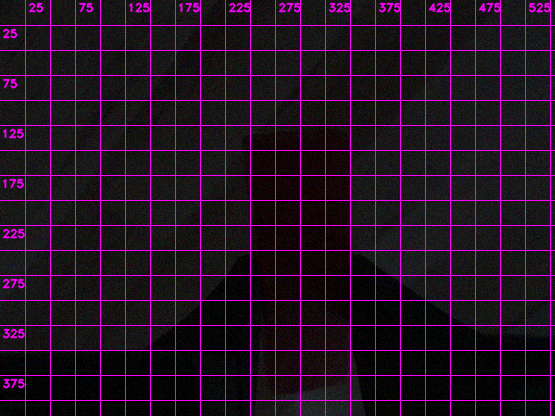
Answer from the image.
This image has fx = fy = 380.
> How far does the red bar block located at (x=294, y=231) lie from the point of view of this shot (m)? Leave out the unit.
0.092
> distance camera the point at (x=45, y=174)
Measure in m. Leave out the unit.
0.155
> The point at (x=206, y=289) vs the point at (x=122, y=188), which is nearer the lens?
point at (x=122, y=188)
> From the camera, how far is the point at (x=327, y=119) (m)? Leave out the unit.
0.165
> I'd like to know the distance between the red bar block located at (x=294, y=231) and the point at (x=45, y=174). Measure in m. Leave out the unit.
0.122
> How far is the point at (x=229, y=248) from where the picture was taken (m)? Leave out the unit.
0.187
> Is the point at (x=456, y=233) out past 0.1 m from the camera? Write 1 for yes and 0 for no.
1
